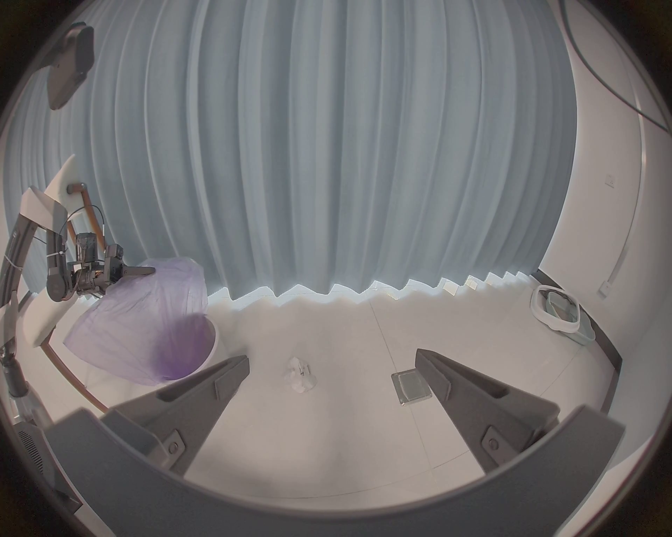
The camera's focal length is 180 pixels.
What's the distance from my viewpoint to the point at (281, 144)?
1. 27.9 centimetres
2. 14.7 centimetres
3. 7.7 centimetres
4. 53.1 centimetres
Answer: 4
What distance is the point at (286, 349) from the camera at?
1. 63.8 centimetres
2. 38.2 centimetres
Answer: 1
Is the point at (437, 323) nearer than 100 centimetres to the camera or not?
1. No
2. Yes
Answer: 2
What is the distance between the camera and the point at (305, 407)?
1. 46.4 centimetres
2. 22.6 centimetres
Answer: 1
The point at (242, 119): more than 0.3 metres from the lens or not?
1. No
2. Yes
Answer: 2
